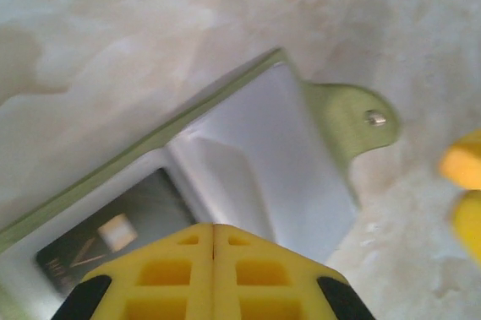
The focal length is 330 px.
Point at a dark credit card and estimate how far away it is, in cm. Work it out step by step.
Position in the image: (115, 231)
Opposite edges: (46, 276), (178, 195)
Size in the image = √((178 - 46)² + (276 - 195)²) = 155 px
True size ≈ 5.3 cm
Distance = focal length · true size / size in the image = 330 · 5.3 / 155 = 11.3 cm
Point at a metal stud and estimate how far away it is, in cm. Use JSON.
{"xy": [376, 116], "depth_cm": 17.9}
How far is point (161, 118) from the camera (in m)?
0.140
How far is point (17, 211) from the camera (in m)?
0.113
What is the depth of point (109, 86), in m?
0.130
